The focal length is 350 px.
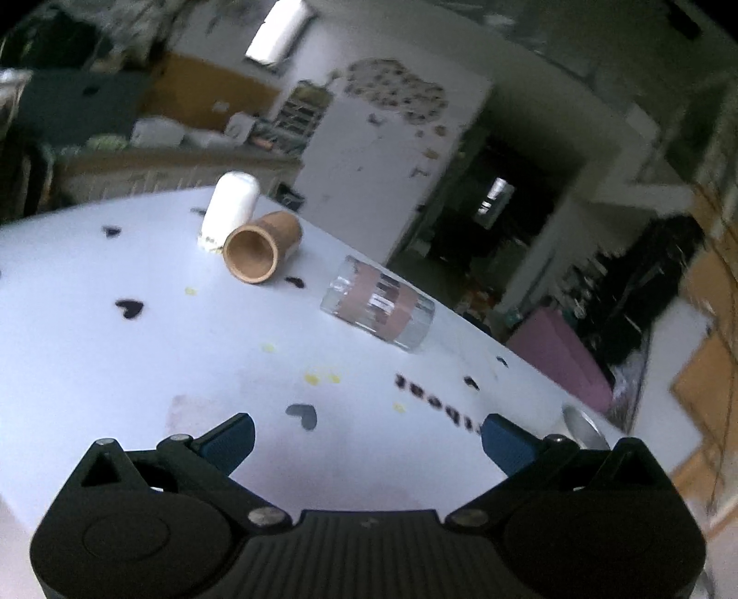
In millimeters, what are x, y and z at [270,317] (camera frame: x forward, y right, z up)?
(353, -104, 18)

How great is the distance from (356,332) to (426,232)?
3950mm

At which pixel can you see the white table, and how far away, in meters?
(139, 369), 0.213 meters

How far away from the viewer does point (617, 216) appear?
1.556 m

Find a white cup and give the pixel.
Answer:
[231, 205]

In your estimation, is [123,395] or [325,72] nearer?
[123,395]

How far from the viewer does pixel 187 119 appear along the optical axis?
1769 millimetres

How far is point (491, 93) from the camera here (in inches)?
87.95

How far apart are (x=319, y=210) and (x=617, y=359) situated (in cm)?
255.4

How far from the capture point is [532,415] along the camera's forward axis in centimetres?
48.4

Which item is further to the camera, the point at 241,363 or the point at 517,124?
the point at 517,124

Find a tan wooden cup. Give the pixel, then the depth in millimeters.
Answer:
(261, 251), 386 millimeters

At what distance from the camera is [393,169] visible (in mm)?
2533

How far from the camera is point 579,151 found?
2214 mm

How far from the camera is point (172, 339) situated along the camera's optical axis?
25.4 cm

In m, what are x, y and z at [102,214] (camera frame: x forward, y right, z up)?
(0.326, -0.348, 0.158)

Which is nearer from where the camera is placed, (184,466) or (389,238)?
(184,466)

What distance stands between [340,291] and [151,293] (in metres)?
0.206

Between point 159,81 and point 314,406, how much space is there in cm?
225.2

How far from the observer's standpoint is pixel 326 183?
106.79 inches
